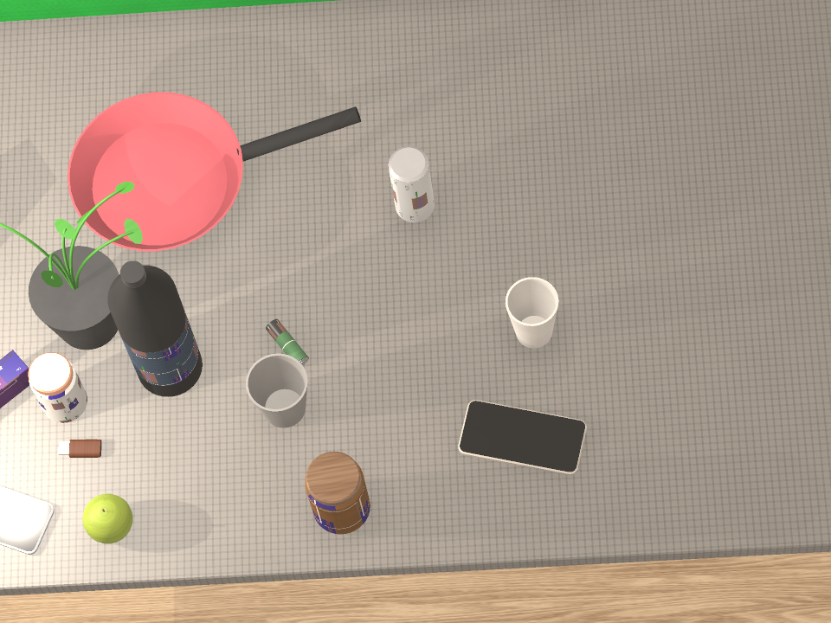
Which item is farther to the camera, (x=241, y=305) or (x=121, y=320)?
(x=241, y=305)

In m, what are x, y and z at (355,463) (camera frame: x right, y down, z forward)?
(-0.076, 0.191, 3.522)

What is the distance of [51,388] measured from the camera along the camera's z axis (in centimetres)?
360.2

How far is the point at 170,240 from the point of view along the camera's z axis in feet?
12.440

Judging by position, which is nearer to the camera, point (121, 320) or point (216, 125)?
point (121, 320)

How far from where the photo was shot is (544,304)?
3.673 meters

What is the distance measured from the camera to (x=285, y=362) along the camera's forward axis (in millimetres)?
3633

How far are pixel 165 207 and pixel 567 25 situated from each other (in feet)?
2.007

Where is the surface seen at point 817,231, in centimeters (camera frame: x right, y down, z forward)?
(53.7, -10.7, 373.6)

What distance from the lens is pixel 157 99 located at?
3839 millimetres

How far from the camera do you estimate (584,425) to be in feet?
11.949

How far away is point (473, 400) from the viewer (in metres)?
3.668

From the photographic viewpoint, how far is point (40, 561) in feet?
11.903

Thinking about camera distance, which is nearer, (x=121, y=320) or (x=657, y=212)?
(x=121, y=320)

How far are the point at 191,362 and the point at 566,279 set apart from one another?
0.512 meters

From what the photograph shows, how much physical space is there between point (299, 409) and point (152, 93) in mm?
518

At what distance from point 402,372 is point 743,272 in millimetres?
473
